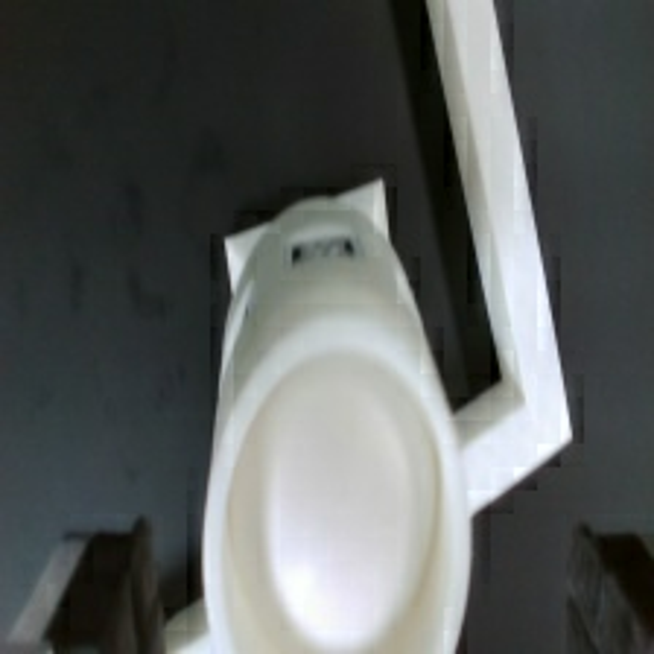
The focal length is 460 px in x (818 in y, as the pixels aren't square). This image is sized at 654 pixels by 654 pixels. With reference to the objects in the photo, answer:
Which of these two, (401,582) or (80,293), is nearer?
(401,582)

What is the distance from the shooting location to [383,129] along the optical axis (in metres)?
0.250

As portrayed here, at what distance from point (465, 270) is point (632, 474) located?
0.403 feet

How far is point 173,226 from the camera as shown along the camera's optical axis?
9.76 inches

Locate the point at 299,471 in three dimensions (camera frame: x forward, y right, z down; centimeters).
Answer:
(11.8, -0.8, 2.2)

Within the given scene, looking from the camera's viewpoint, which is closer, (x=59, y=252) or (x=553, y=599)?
(x=59, y=252)

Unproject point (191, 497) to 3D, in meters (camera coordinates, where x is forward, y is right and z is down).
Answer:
(0.260, -0.079, 0.056)

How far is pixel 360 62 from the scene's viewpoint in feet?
0.808

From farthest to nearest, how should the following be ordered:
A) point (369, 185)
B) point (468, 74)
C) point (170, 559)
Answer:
point (170, 559), point (369, 185), point (468, 74)

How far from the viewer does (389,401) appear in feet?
0.378

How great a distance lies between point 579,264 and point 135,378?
25.0cm

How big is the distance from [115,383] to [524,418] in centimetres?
21.6

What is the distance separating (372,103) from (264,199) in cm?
6.5

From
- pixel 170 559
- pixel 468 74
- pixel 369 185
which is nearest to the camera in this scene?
pixel 468 74

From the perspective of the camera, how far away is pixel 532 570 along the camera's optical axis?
273mm

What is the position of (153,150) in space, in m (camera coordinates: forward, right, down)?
(0.244, -0.094, -0.051)

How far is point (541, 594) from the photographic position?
0.275 meters

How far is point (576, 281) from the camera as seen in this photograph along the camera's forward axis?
26.2cm

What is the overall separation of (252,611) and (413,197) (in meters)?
0.170

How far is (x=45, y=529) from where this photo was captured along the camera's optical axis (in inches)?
10.12

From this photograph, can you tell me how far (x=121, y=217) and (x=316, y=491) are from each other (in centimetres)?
17.6

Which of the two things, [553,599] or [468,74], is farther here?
[553,599]

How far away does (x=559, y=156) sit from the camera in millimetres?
256
